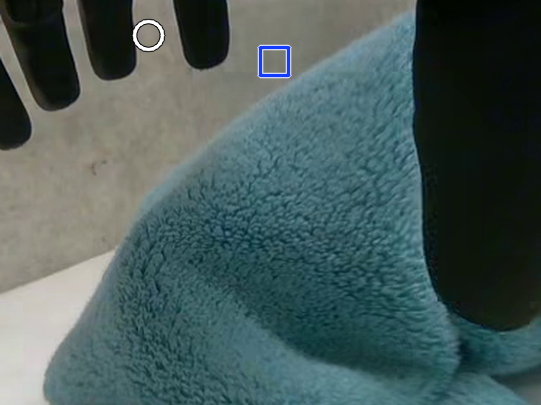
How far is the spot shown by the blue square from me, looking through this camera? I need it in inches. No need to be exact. 39 inches
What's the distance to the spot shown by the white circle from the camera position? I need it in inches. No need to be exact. 30 inches
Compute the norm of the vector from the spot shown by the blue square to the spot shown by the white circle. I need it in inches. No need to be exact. 11 inches
